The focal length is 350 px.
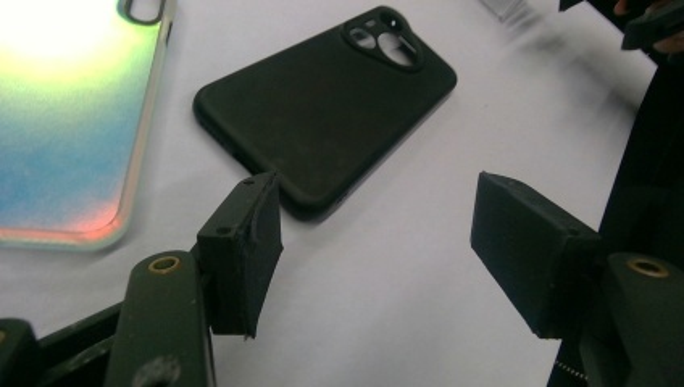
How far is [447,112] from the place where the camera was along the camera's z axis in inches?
9.13

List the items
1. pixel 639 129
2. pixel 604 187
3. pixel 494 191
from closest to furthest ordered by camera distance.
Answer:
pixel 494 191 < pixel 604 187 < pixel 639 129

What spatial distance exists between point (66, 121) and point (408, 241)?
0.15 m

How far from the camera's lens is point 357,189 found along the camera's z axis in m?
0.17

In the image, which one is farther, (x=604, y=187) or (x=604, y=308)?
(x=604, y=187)

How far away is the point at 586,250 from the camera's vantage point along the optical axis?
6.8 centimetres

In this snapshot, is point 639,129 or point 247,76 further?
point 639,129

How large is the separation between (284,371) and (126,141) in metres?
0.11

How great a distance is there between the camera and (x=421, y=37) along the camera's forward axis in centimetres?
26.2

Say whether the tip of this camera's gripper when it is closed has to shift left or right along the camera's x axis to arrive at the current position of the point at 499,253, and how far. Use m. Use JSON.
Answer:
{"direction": "right", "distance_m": 0.031}

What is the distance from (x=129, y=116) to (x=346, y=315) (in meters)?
0.12

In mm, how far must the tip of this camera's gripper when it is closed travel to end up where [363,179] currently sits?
66

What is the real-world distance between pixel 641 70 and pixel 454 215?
1.354 feet

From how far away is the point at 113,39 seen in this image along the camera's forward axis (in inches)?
6.19

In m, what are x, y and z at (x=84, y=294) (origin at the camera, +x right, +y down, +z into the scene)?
(-0.082, 0.032, 0.111)

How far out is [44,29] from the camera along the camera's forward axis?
147 mm

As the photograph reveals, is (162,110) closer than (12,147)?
No

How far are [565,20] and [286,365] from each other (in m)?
0.47

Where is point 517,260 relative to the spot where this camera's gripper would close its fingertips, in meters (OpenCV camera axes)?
(0.031, 0.014, -0.029)

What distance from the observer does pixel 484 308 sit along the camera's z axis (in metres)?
0.17

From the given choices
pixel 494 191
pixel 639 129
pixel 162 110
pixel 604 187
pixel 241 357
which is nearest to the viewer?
pixel 494 191

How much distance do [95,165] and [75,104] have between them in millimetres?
29

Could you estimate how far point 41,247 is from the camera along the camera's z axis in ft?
0.37

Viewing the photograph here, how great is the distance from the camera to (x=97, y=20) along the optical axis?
159 millimetres

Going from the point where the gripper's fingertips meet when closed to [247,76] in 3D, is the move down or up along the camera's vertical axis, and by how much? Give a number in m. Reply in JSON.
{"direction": "up", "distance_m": 0.058}

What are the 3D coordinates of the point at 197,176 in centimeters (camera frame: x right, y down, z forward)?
(-5.9, -0.7, 14.3)

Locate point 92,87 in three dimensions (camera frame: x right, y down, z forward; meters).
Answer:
(-0.103, -0.044, 0.143)
